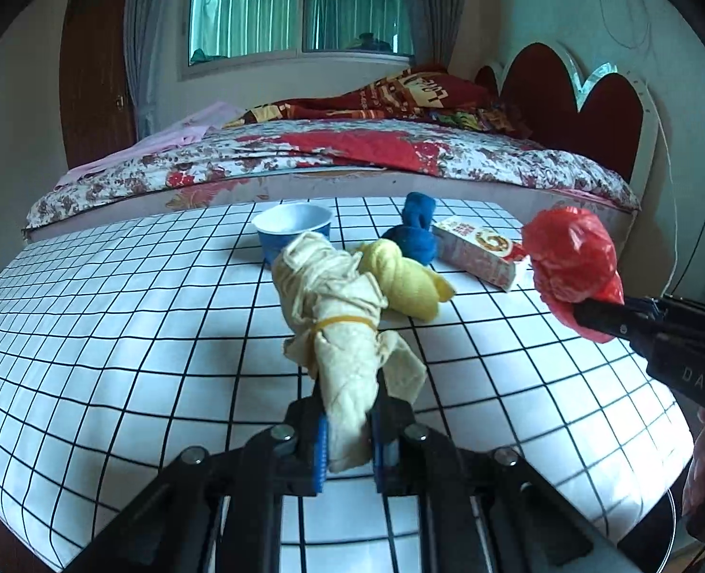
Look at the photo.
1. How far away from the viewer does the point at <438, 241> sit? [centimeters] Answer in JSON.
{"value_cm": 31.0}
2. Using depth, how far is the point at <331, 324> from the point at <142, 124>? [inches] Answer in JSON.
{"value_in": 83.5}
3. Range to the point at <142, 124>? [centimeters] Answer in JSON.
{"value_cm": 132.3}
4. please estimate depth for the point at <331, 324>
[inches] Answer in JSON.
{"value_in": 4.2}
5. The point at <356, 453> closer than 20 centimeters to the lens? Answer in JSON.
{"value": true}
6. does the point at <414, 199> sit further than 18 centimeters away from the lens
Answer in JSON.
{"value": true}
